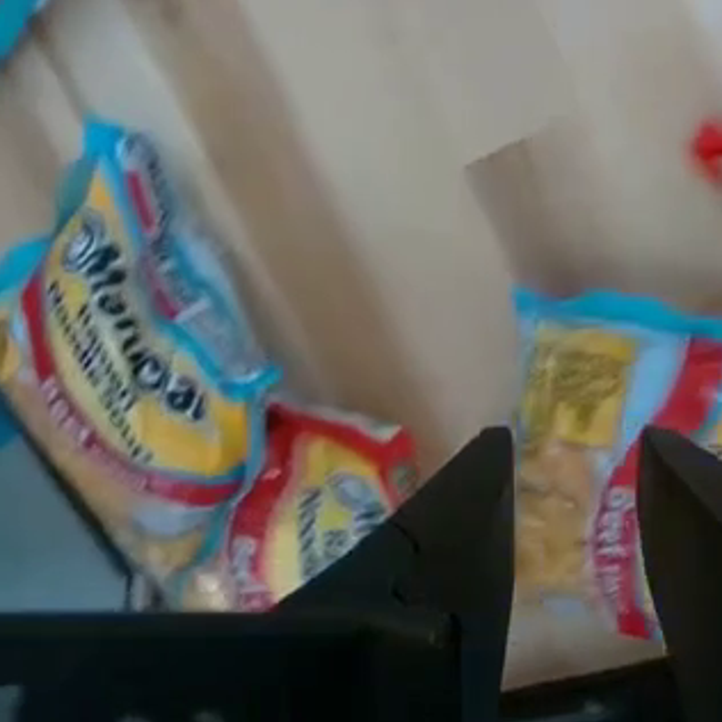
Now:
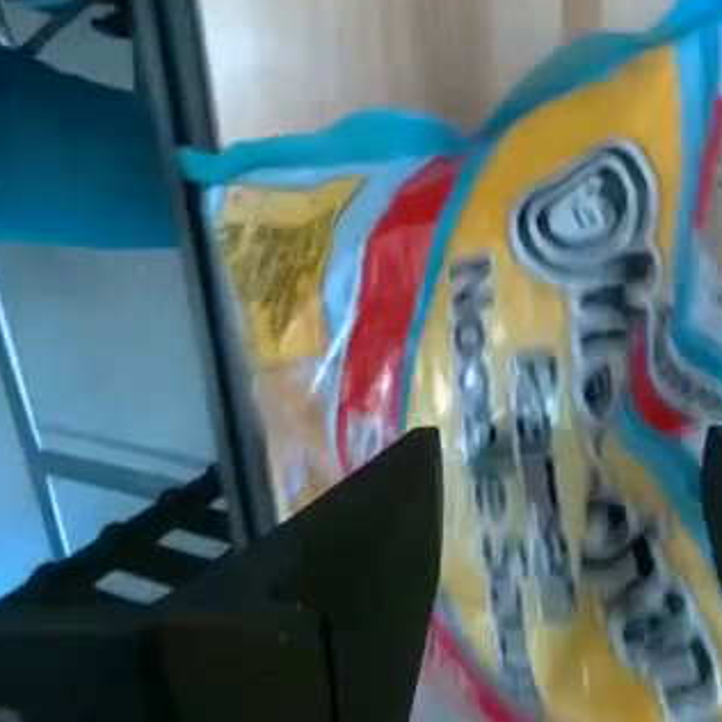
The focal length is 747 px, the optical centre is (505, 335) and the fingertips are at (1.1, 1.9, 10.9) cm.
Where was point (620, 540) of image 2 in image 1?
[158, 374]
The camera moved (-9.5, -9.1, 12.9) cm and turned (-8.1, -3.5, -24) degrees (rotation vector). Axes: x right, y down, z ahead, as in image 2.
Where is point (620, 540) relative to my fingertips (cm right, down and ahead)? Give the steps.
In image 1: (158, 374)
Lens distortion: small
Corrected for the turn = (158, 374) rotated by (8.1, 3.5, 24) degrees = (241, 137)
Disparity in y = 137 - 540 = -403 px
Pixels from centre = 137 - 335 = -198 px
Depth = (focal length * move down - pixels from centre * move ahead) / disparity = (747 * (-9.1) - (-198) * 12.9) / (-403) = (-6797.7 - (-2554.2)) / (-403) = -4243.5 / (-403) = 10.5 cm
Right of the camera = (x - centre x) * depth / focal length = (620 - 505) * 10.5 / 747 = 1.6 cm
Down from the camera = (y - centre y) * depth / focal length = (540 - 335) * 10.5 / 747 = 2.9 cm
Offset = (right, down, depth) - fingertips = (1.6, 2.9, 10.5) - (1.1, 1.9, 10.9) = (0.5, 1.0, -0.4) cm
Would closing now pinch that exact spot? yes
